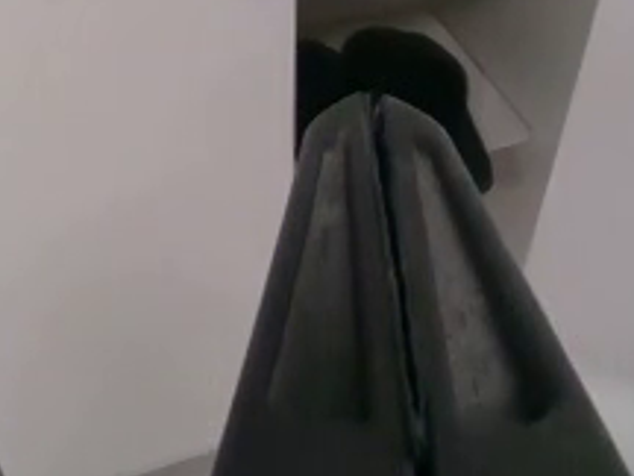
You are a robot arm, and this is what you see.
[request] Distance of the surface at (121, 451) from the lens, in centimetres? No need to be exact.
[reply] 70
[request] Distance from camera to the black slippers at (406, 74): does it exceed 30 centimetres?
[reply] Yes
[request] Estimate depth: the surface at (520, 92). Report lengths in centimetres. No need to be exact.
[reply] 70
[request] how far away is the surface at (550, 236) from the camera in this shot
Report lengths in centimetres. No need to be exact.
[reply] 73
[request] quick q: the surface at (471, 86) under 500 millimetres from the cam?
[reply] No
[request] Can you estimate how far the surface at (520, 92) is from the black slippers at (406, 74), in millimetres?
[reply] 84
